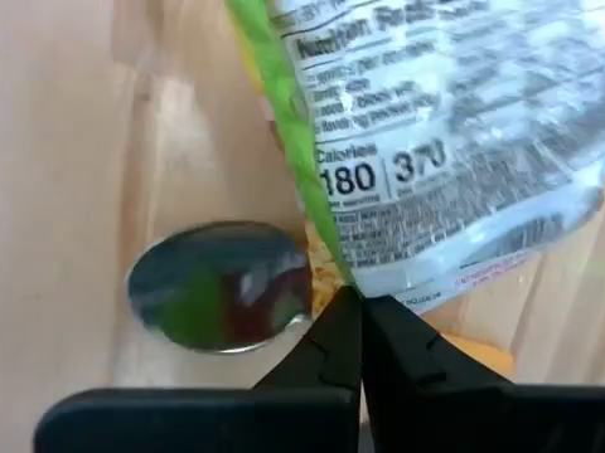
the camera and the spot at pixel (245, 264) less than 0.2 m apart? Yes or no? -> Yes.
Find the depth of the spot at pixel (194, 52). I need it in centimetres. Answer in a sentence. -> The camera sees the spot at pixel (194, 52) at a depth of 10.2 cm.
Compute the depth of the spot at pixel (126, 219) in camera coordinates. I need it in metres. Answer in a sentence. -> In this image, the depth of the spot at pixel (126, 219) is roughly 0.105 m.
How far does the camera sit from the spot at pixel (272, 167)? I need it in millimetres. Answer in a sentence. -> The camera is separated from the spot at pixel (272, 167) by 120 mm.
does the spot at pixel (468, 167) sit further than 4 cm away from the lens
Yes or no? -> Yes.
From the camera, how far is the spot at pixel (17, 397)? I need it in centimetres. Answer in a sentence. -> The range from the camera to the spot at pixel (17, 397) is 10.4 cm.
